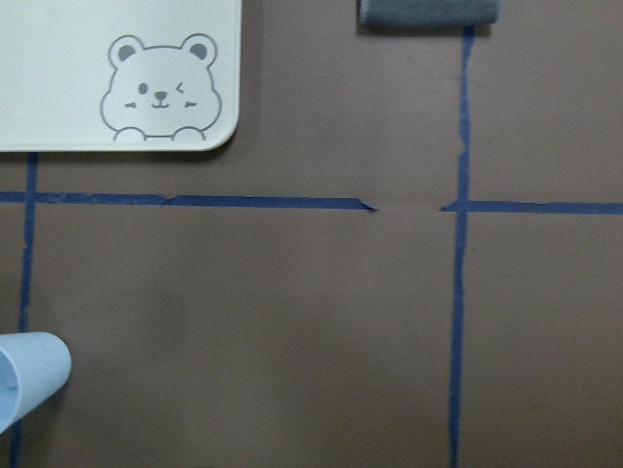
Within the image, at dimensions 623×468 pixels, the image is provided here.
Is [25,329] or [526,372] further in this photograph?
[25,329]

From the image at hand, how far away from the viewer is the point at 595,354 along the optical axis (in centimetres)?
38.3

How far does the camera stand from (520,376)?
38.6cm

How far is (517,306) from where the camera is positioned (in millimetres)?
388

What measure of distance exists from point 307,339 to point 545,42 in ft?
1.10

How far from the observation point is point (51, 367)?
0.38m

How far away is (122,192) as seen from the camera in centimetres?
41.2

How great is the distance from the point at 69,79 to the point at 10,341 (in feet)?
0.78

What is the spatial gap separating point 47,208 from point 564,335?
475mm

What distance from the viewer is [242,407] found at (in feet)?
1.31

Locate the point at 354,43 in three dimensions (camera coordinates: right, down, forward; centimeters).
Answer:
(3.8, -17.0, 40.4)

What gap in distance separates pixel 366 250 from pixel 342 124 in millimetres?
114

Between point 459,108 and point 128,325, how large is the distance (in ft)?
1.16

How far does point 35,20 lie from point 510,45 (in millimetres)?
437

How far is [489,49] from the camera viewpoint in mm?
397

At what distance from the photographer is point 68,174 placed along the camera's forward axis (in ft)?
1.36

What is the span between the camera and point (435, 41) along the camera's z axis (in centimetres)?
40.0

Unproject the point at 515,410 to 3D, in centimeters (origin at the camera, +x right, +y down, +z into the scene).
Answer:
(17.4, 15.3, 38.5)

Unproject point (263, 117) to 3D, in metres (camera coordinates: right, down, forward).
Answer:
(-0.045, -0.104, 0.407)

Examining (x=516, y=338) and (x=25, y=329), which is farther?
(x=25, y=329)
